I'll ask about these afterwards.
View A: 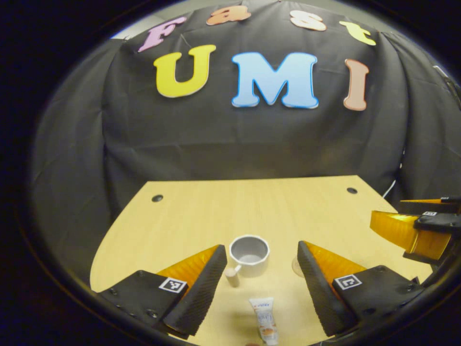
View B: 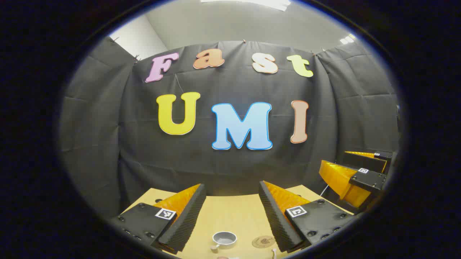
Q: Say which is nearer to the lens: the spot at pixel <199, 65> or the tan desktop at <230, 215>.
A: the tan desktop at <230, 215>
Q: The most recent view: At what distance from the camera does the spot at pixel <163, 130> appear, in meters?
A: 0.610 m
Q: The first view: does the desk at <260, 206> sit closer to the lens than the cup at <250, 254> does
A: no
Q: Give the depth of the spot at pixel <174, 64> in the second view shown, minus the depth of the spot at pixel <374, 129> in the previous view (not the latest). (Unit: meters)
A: 0.162 m
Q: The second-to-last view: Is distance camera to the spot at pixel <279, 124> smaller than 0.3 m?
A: no
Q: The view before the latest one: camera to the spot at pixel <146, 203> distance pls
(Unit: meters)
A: 0.542 m
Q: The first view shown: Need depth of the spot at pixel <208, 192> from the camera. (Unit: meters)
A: 0.599 m
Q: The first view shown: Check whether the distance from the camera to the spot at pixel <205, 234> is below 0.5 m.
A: yes
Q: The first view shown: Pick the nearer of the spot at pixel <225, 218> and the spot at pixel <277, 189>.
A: the spot at pixel <225, 218>
